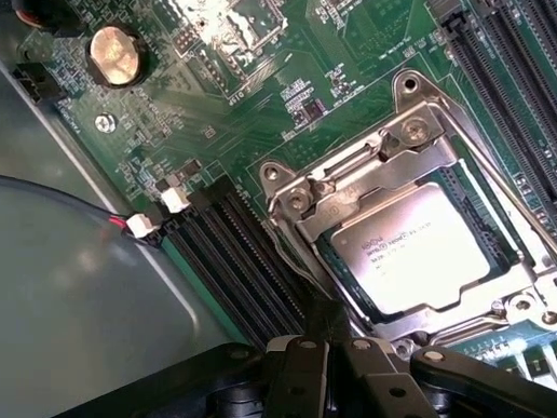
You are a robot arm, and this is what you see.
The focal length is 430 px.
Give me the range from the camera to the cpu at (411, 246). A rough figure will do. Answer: approximately 14 cm
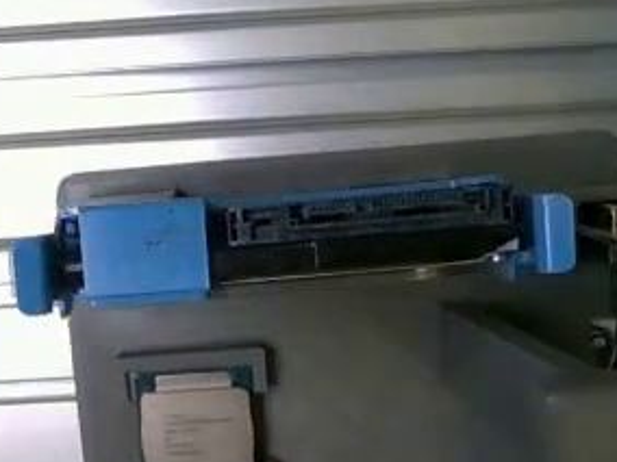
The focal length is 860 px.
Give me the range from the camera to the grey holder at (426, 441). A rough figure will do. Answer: approximately 34 cm
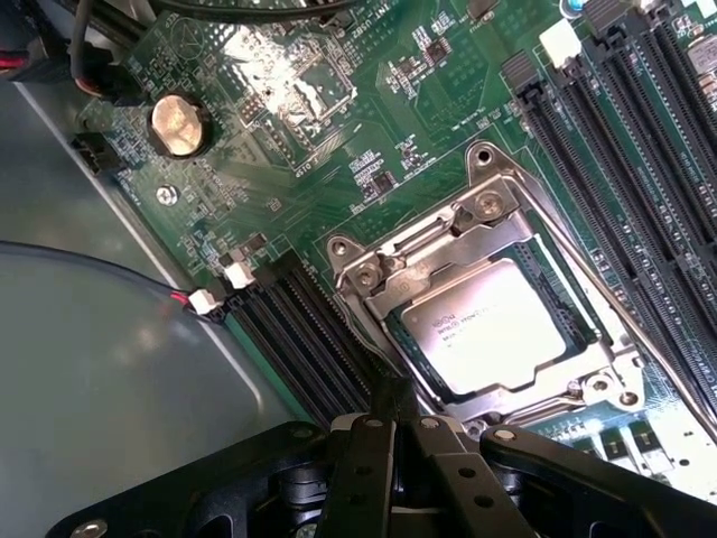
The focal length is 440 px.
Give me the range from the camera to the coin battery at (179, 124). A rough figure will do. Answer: approximately 15 cm
